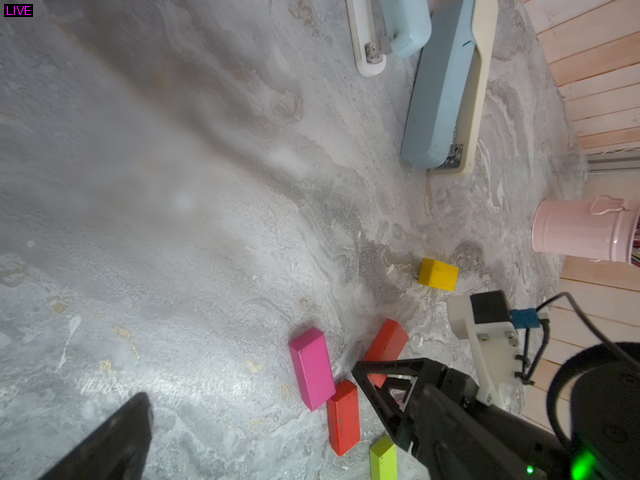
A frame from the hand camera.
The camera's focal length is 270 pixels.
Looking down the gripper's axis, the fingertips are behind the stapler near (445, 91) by 20.2 cm.
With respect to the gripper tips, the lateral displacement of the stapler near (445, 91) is 13.9 cm right.
